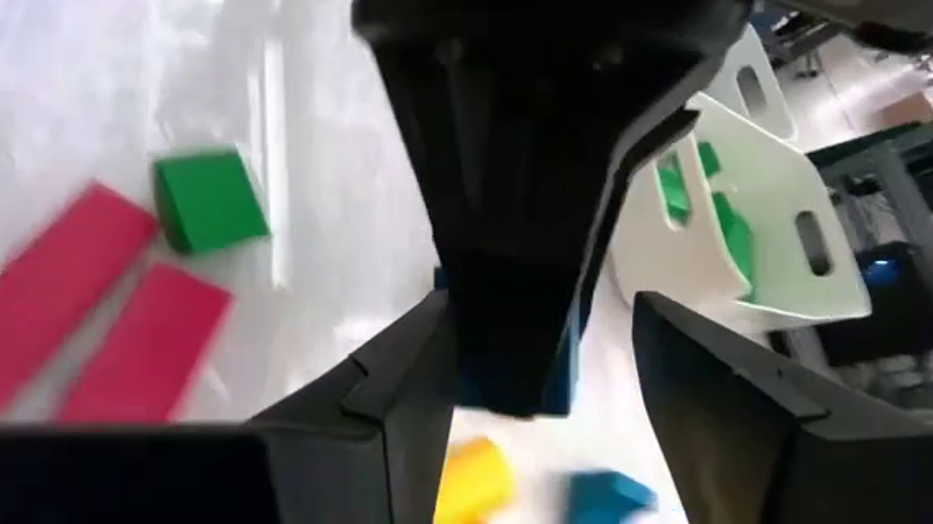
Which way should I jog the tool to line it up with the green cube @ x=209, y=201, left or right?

left

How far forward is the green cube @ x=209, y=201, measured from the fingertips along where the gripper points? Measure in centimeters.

9.0 cm

